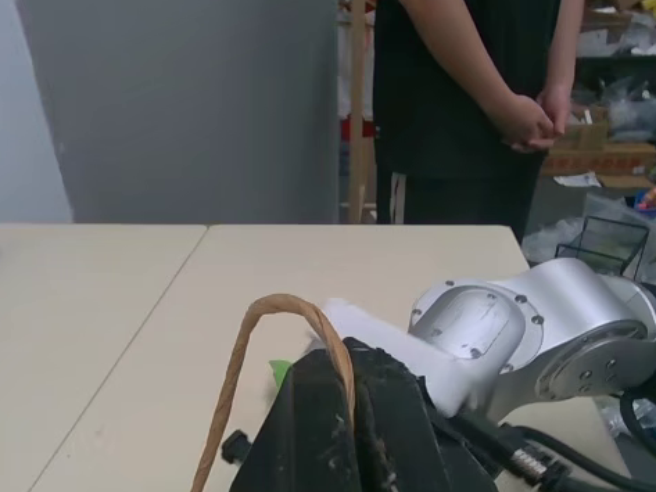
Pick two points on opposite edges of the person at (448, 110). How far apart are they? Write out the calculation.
True size ≈ 32.4 cm
Opposite edges: (374, 108), (569, 114)
Size in pixels = √((569 - 374)² + (114 - 108)²) = 195 px
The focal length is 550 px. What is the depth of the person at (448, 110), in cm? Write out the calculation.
Distance = focal length × true size / size in pixels = 550 × 32.4 / 195 = 91.4 cm
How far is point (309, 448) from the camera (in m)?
0.065
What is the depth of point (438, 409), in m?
0.201
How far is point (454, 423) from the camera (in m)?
0.204
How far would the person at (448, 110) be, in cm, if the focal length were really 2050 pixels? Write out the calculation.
Distance = focal length × true size / size in pixels = 2050 × 32.4 / 195 = 340.6 cm
